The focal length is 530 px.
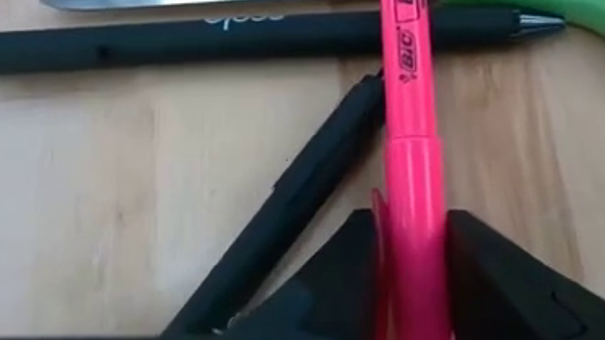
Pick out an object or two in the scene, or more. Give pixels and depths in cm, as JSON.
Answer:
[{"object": "pink highlighter", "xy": [399, 61], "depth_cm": 10.2}, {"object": "black pen", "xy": [334, 33], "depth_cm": 11.8}]

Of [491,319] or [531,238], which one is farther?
[531,238]

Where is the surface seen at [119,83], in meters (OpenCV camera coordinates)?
(-0.043, -0.021, 0.130)

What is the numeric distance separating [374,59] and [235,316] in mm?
64

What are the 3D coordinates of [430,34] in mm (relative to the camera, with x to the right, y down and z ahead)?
(29, -30, 115)

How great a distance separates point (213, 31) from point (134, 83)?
24mm

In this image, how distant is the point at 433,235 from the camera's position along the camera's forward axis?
0.10m

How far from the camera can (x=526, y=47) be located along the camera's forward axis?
0.382 ft

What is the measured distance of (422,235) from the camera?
0.10 m

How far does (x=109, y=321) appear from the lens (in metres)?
0.12

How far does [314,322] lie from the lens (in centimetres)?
6.4

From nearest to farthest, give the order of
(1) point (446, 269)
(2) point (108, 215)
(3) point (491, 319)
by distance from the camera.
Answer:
(3) point (491, 319), (1) point (446, 269), (2) point (108, 215)

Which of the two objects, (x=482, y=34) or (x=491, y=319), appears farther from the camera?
(x=482, y=34)

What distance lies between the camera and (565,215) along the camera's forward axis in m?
0.11

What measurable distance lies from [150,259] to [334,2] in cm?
7.2

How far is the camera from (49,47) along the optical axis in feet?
0.42

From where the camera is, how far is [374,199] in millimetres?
112

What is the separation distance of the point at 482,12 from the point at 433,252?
5.6cm
